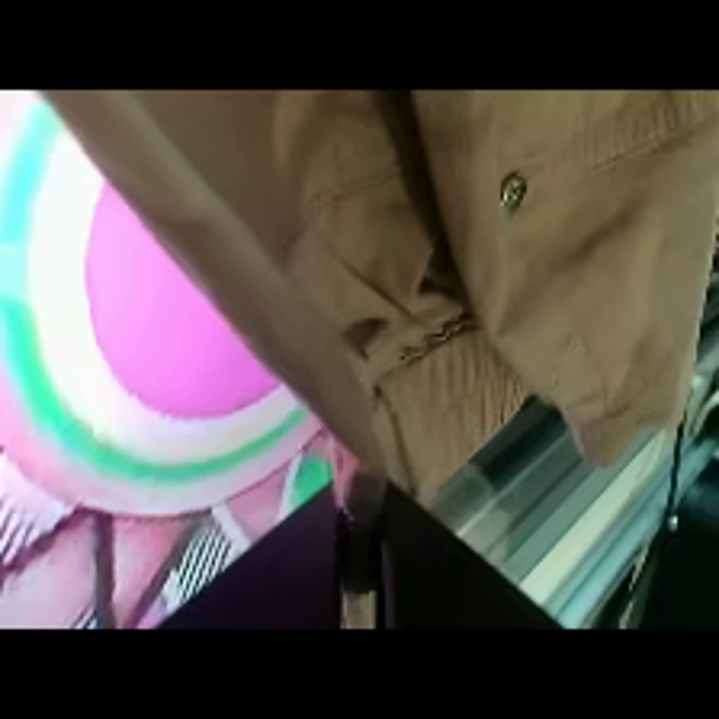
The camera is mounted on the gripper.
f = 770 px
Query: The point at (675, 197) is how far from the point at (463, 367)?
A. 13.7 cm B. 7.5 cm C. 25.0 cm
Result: B
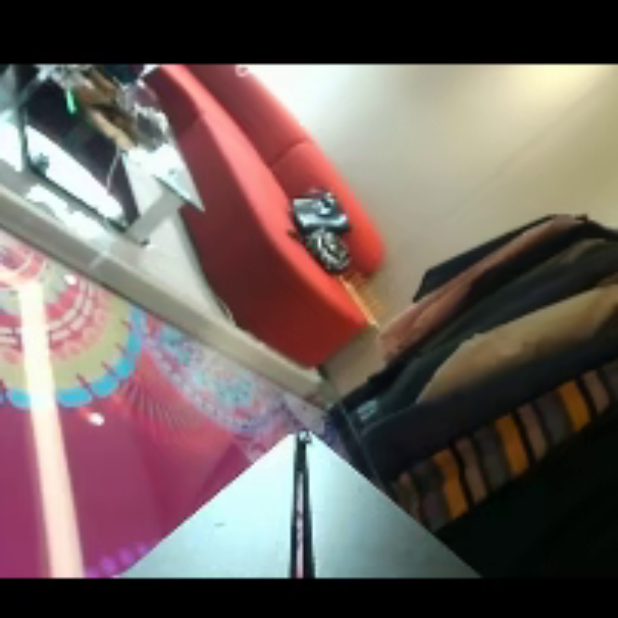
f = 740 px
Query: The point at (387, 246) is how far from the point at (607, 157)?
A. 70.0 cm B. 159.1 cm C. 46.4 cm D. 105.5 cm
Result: D
